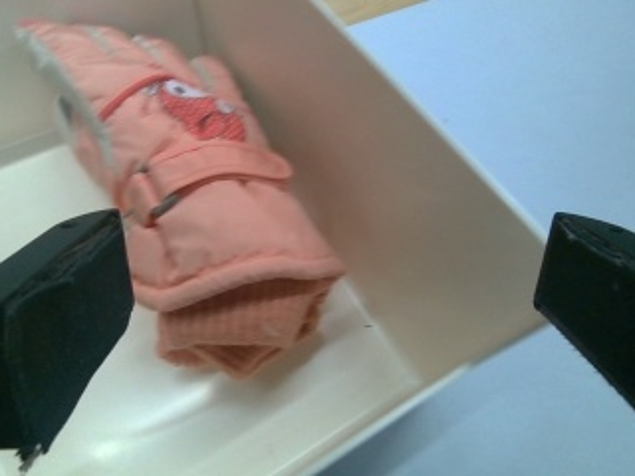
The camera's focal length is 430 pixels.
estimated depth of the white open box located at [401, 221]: 188 mm
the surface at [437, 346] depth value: 206 mm
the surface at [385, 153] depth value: 178 mm
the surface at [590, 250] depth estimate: 79 mm
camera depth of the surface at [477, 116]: 343 mm
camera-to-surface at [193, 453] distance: 208 mm
